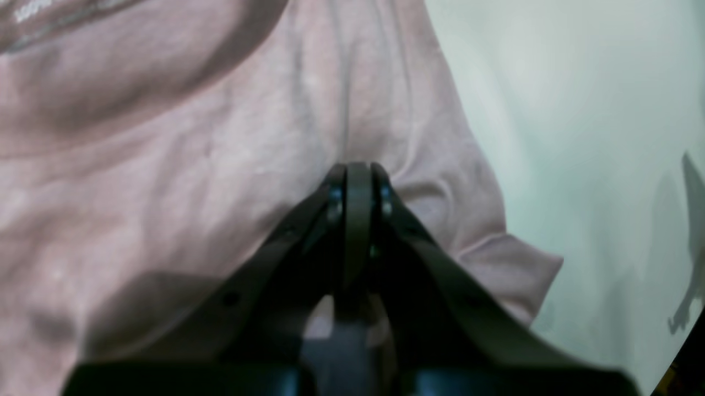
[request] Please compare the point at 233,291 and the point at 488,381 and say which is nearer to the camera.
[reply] The point at 488,381 sits closer.
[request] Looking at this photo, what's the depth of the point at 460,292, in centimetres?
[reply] Somewhere near 6.4 centimeters.
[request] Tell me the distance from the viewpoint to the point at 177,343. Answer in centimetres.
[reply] It's 5.1 centimeters away.
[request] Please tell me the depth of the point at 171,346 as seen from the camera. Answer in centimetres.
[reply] Looks like 5.1 centimeters.
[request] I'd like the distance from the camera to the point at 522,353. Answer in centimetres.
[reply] 5.1 centimeters.
